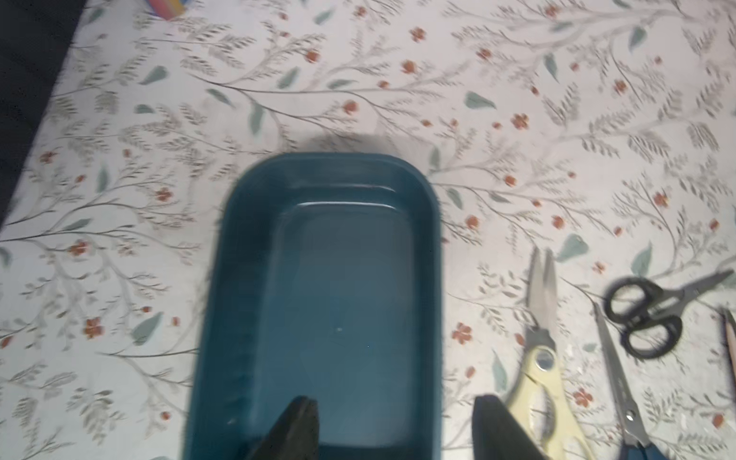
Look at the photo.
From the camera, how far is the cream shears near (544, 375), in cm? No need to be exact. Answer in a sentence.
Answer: Along the camera's viewing axis, the cream shears near (544, 375) is 25 cm out.
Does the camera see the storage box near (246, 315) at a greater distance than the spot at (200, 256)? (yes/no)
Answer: no
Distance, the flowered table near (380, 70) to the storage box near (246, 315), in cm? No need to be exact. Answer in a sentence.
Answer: The vector from the flowered table near (380, 70) to the storage box near (246, 315) has a length of 26 cm.
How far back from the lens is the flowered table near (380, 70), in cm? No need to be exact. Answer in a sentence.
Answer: In this image, the depth of the flowered table near (380, 70) is roughly 34 cm.
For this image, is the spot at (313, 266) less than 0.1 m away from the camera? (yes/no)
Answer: no
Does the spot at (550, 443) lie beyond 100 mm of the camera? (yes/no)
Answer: yes
